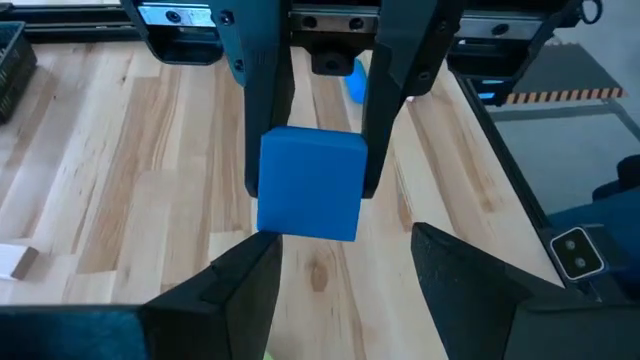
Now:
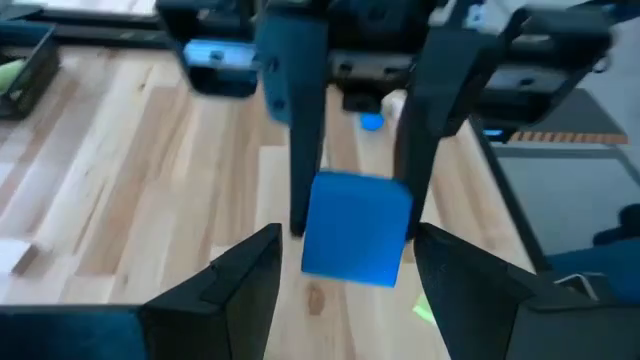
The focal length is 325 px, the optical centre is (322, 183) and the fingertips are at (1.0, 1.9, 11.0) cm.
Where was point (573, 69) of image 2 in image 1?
[549, 12]
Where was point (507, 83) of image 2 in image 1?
[480, 31]
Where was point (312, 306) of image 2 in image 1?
[315, 283]
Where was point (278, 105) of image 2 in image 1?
[239, 66]
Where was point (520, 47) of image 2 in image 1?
out of view
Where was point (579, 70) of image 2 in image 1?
[555, 13]
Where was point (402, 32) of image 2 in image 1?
out of view
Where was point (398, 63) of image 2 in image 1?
[364, 16]
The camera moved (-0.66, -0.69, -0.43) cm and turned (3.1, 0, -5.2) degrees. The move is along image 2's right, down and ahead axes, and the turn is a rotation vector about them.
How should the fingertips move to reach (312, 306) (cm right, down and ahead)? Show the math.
Same point in image 1: (315, 283)
Lens distortion: small
Without the rotation = (315, 283) rotated by (-3.1, 0, 5.2) degrees = (305, 301)
Disparity in x = 305 − 312 = -7 px, too small to triangulate
Depth by eye ≈ 31.4 cm
Right of the camera = (x − centre x) × depth ÷ focal length = (312 − 322) × 31.4 ÷ 325 = -1.0 cm
Down from the camera = (y − centre y) × depth ÷ focal length = (306 − 183) × 31.4 ÷ 325 = 11.9 cm
Offset = (right, down, depth) − fingertips = (-1.0, 11.9, 31.4) − (1.0, 1.9, 11.0) = (-2.0, 10.0, 20.4) cm
Between the fingers? no
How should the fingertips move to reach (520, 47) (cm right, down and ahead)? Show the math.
Same point in image 1: out of view, so can't triangulate
Depth by eye ≈ 13.9 cm
Right of the camera ≈ 8.6 cm
Down from the camera ≈ -5.9 cm
Offset = (right, down, depth) − fingertips = (8.6, -5.9, 13.9) − (1.0, 1.9, 11.0) = (7.6, -7.8, 2.9) cm
Between the fingers? no
